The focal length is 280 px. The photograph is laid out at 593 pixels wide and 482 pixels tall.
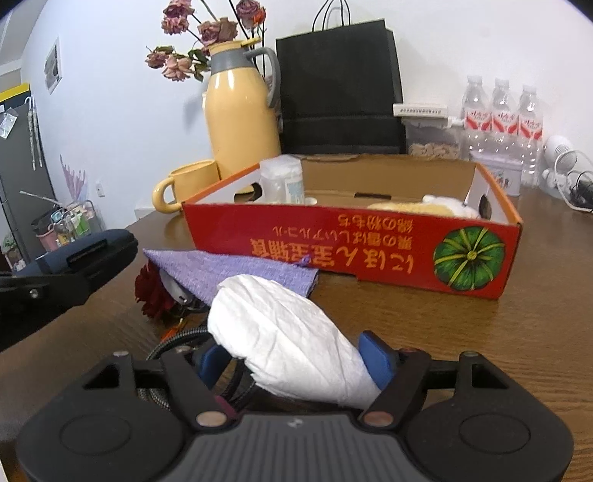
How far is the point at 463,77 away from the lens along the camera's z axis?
1.508 ft

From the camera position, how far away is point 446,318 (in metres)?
0.19

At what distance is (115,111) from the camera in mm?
1017

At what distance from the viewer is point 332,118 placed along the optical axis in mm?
544

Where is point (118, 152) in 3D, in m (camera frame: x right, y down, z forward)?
(-0.849, -0.448, 1.130)

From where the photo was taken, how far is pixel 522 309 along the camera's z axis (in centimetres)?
17.8

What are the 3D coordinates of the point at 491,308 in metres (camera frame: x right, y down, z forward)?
(0.159, 0.051, 0.188)

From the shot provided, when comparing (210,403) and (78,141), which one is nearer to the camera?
(210,403)

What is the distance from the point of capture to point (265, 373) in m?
0.10

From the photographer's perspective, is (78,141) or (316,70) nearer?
(316,70)

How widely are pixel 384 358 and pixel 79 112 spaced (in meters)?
1.86

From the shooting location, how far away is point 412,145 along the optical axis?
0.48m

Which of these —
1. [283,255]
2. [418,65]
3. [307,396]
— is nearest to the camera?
[307,396]

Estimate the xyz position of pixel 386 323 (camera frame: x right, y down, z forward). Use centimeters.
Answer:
(6.6, 6.0, 19.6)

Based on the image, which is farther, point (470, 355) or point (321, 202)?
point (321, 202)

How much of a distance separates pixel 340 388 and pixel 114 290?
1.011 ft

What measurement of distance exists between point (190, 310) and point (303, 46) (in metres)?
0.56

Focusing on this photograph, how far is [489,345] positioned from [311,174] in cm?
37.2

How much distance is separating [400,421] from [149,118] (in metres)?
1.20

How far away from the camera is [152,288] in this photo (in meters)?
0.22

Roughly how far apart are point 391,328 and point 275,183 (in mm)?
221

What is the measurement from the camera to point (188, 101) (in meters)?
0.83

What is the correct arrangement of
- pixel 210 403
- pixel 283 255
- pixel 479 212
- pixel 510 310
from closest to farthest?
pixel 210 403, pixel 510 310, pixel 283 255, pixel 479 212
